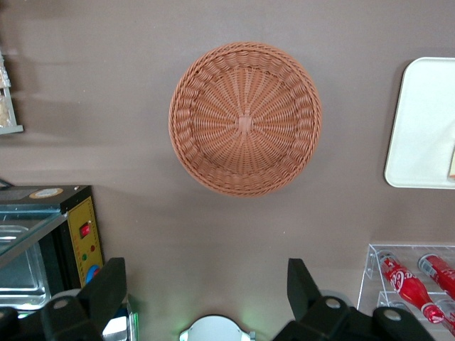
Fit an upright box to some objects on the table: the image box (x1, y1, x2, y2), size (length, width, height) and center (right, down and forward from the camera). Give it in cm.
round wicker basket: [169, 42, 321, 197]; [28.4, 28.2, 5.5]; [3.4, -9.6, 55.6] cm

